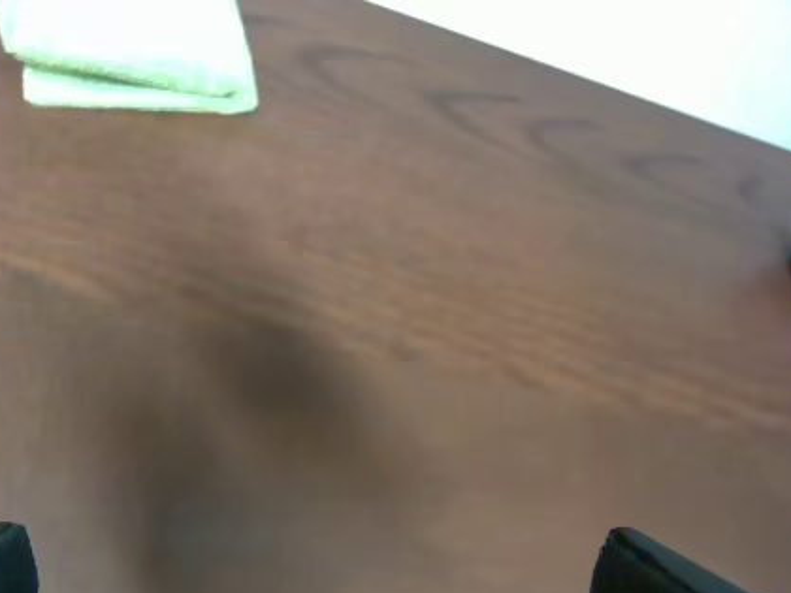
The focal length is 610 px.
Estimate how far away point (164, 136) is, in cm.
39.9
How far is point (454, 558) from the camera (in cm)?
33.1
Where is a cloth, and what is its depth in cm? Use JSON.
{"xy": [149, 55], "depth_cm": 37.6}
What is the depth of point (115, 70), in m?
0.368
